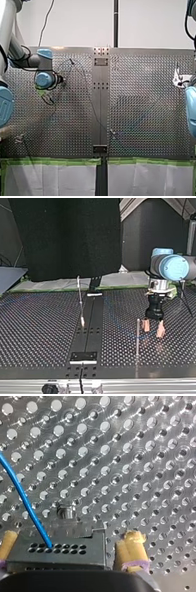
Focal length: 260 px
quick q: the point at (x=2, y=471) under 10 centimeters from the cam? Yes or no? no
quick q: the point at (x=111, y=521) under 50 centimeters from the cam? Yes or no? yes
quick q: the point at (x=188, y=564) under 50 centimeters from the cam? Yes or no? yes
